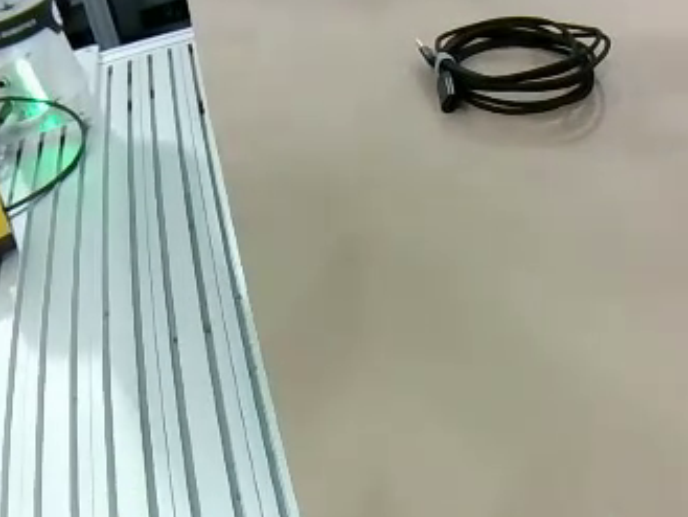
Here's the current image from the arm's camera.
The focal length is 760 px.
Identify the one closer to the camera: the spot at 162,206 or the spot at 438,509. The spot at 438,509.
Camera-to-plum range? This photo doesn't show any plum.
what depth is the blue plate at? I don't see any blue plate in this image.
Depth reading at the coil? 60.6 cm.
